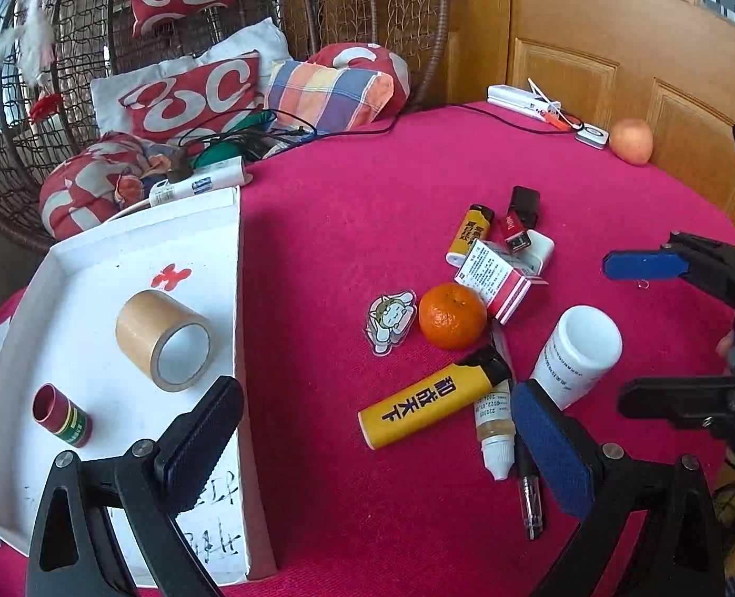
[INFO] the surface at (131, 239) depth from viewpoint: 271 mm
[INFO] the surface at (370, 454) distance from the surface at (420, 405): 38 mm
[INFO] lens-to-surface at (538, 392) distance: 93 mm
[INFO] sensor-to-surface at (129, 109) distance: 523 mm
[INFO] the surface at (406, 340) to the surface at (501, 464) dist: 97 mm
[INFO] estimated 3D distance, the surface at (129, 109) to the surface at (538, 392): 910 mm
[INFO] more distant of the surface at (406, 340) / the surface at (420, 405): the surface at (406, 340)
